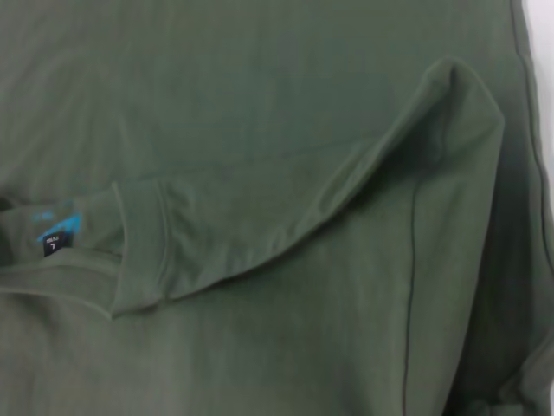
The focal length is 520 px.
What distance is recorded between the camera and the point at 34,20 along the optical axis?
43.1 centimetres

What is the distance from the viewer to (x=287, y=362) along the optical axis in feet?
0.77

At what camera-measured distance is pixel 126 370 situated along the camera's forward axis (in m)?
0.27

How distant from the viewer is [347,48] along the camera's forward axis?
11.21 inches

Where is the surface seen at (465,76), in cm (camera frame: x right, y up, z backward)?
(8.0, 5.8, -23.1)

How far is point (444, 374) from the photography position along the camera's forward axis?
0.677 feet

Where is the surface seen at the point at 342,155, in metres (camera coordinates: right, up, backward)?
(0.030, 0.027, -0.261)

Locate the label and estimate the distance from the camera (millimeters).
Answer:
(59,236), 325 millimeters

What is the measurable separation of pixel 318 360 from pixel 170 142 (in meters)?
0.16

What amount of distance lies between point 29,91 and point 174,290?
223mm

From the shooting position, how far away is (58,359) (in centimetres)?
29.1

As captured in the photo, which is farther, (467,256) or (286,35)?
(286,35)

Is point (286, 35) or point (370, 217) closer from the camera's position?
point (370, 217)

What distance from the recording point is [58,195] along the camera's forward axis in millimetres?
340

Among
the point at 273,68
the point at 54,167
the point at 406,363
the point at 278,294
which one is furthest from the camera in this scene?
the point at 54,167

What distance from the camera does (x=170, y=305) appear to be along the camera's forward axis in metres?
0.27

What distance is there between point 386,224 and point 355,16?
0.414ft

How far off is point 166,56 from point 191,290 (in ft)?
0.54
